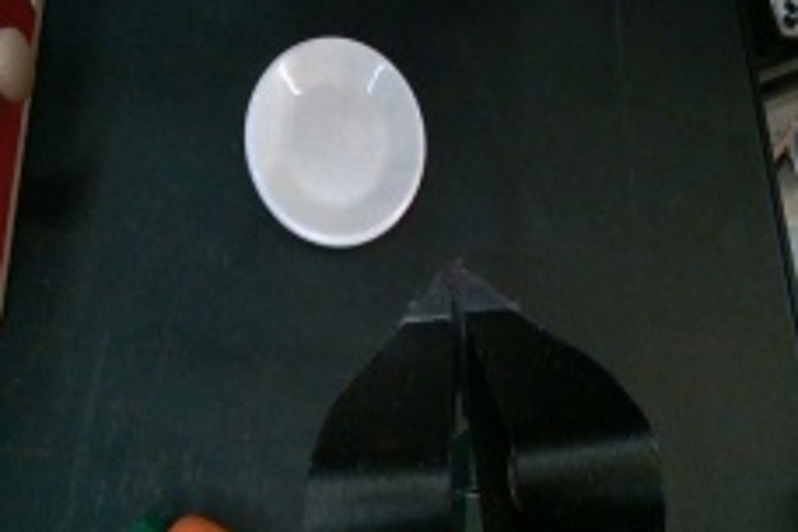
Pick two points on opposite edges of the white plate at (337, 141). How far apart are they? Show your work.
Actual size ≈ 10.6 cm
Edges: (246, 141), (425, 141)
Size in the image = 425 - 246 = 179 px
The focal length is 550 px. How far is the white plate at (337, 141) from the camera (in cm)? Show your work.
Depth = focal length · actual size / size in the image = 550 · 10.6 / 179 = 32.6 cm
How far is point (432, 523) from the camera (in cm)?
7.1
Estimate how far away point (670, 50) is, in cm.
42.4
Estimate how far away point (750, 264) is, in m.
0.38
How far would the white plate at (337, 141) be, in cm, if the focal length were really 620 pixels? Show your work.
Depth = focal length · actual size / size in the image = 620 · 10.6 / 179 = 36.7 cm
